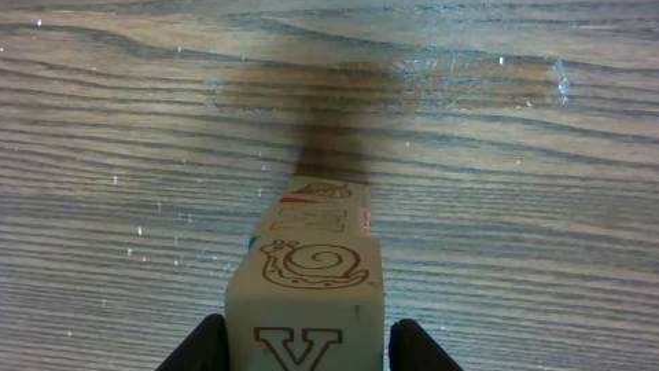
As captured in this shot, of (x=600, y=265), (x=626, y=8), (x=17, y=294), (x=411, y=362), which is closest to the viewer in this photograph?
(x=411, y=362)

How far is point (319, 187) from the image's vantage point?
161 mm

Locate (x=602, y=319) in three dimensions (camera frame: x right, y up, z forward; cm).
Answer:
(10.8, -5.3, 17.7)

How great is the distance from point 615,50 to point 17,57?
221mm

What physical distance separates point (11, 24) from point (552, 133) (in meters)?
0.207

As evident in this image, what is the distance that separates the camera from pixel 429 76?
0.525 ft

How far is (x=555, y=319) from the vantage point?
179mm

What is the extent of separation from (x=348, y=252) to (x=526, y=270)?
10.3 centimetres

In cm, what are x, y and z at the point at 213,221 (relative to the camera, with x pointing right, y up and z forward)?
(-4.7, -1.5, 18.0)

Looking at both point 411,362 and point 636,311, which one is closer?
point 411,362

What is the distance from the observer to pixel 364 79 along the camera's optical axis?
0.162 meters

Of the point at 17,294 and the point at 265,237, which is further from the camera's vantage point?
the point at 17,294

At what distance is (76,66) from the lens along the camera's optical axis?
168 millimetres

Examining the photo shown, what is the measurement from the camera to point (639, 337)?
0.584 feet

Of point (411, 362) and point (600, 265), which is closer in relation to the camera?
point (411, 362)

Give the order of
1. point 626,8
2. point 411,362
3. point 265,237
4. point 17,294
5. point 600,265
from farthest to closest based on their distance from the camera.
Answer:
point 17,294 > point 600,265 > point 626,8 > point 265,237 > point 411,362

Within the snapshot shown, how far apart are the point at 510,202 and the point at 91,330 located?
0.608 feet

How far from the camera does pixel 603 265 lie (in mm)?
172

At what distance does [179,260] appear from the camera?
18.5 centimetres

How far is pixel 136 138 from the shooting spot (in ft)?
0.569

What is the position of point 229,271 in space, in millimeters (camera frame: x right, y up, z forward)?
(-41, -35, 184)

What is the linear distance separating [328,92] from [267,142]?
0.030m

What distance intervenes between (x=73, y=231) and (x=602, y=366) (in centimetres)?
22.5
